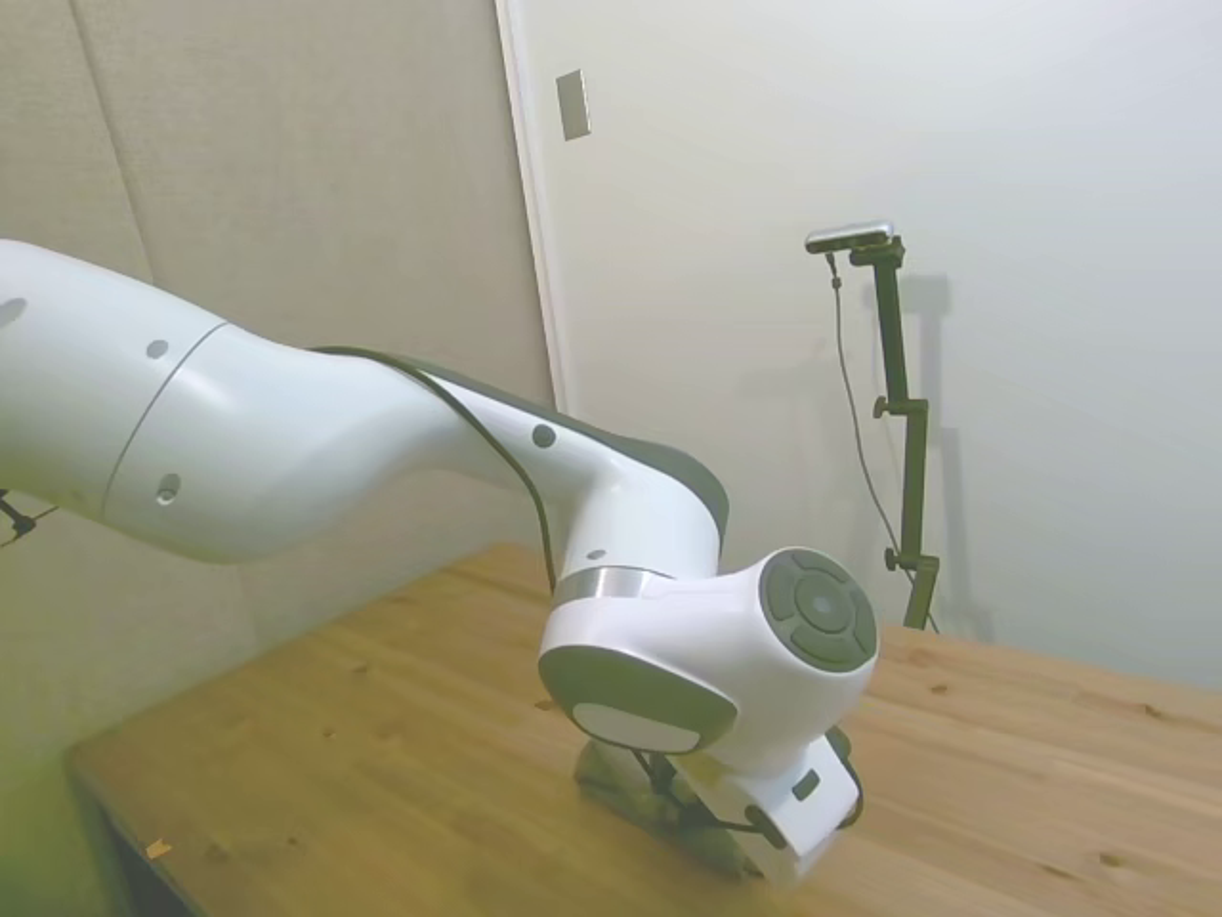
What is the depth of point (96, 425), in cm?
29.9
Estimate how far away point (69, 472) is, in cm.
30.5
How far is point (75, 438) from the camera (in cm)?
29.9
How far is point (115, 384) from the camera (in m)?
0.30
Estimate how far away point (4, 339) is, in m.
0.29
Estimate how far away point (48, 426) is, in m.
0.30
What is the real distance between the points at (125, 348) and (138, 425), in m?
0.03
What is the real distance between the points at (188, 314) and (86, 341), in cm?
4.3
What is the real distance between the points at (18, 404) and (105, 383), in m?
0.03
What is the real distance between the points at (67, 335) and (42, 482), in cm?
6.3
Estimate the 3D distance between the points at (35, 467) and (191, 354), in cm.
7.5
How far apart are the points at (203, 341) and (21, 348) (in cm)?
6.3
